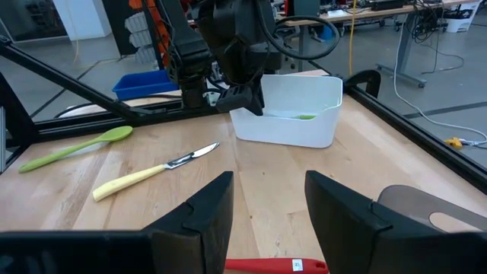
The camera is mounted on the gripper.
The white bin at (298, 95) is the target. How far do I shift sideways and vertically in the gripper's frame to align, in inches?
3.9 in right, 1.6 in down

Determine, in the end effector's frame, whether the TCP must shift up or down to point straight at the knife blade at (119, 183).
down

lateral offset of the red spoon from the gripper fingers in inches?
1.2 in right

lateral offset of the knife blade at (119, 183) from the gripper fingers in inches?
8.1 in left

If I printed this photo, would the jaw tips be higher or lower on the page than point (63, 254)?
higher

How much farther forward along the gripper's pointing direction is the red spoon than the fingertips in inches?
3.8 in

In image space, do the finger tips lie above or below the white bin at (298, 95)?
below

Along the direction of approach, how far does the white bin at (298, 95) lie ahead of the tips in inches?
16.3 in

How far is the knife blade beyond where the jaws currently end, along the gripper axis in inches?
9.1 in

